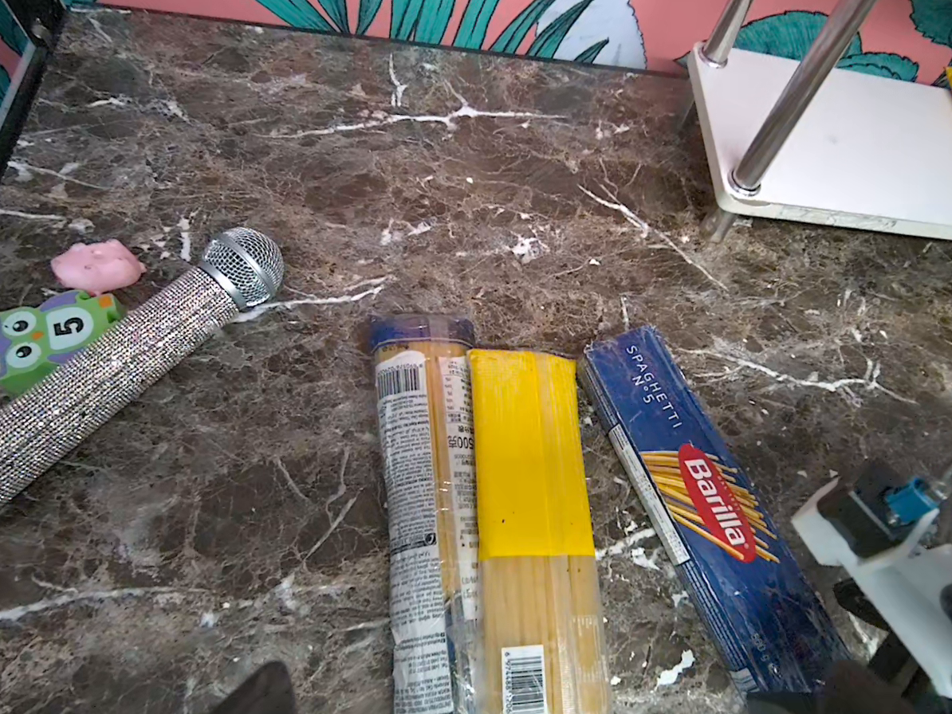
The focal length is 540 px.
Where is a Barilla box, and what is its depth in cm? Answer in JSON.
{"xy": [721, 532], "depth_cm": 35.9}
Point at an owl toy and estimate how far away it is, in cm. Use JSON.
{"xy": [45, 333], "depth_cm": 34.6}
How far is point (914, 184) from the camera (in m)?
0.52
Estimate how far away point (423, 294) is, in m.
0.44
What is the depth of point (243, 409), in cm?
37.0
